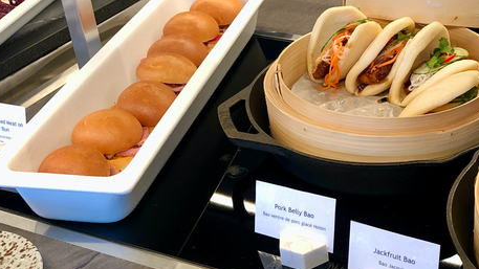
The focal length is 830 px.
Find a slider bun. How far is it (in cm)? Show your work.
Location: (75, 161)
Endpoints: (41, 161), (110, 165)
Size in the image = √((110 - 41)² + (165 - 161)²) = 69 px
Physical size ≈ 7.2 cm
Depth = focal length · physical size / size in the image = 830 · 7.2 / 69 = 86.6 cm
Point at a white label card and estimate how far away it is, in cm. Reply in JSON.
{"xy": [394, 259], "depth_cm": 73.1}
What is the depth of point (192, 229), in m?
0.872
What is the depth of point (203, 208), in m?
0.902
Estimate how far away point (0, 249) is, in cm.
81.7
